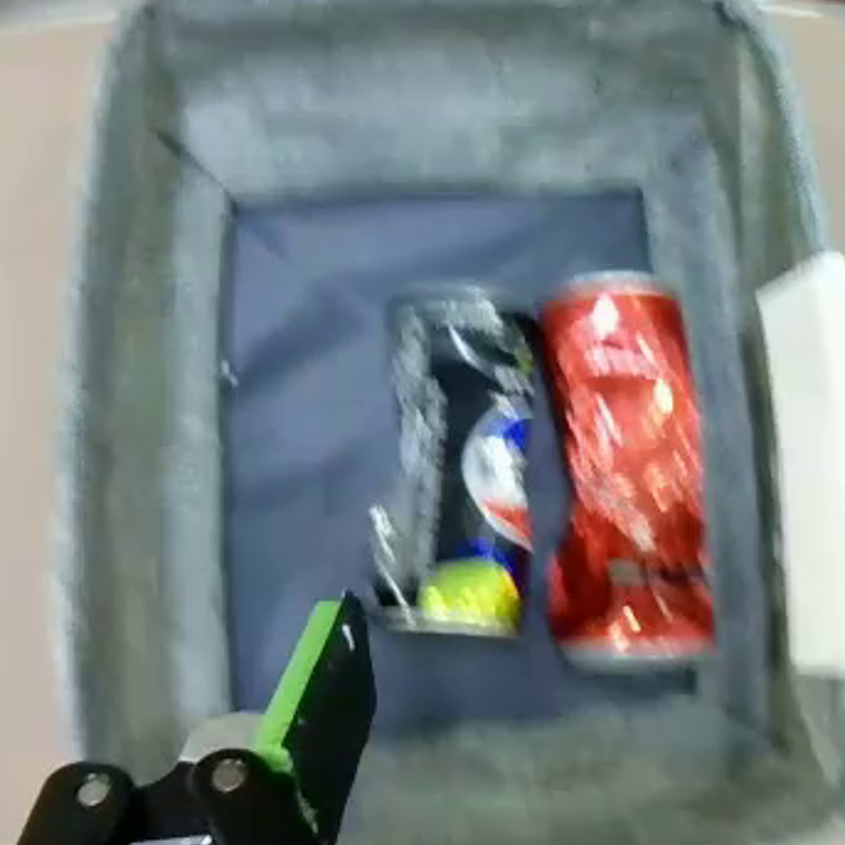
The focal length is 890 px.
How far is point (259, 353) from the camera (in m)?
0.33
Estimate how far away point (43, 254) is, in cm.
33.3
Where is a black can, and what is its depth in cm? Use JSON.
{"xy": [452, 533], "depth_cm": 27.5}
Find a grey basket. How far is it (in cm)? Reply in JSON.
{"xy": [254, 84], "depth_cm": 30.0}
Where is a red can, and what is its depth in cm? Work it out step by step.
Location: (629, 572)
Edges: (623, 274), (633, 663)
Size in the image = √((633 - 623)² + (663 - 274)²) = 389 px
Physical size ≈ 12.5 cm
Distance = focal length × physical size / size in the image = 890 × 12.5 / 389 = 28.6 cm
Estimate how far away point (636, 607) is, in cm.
27.2
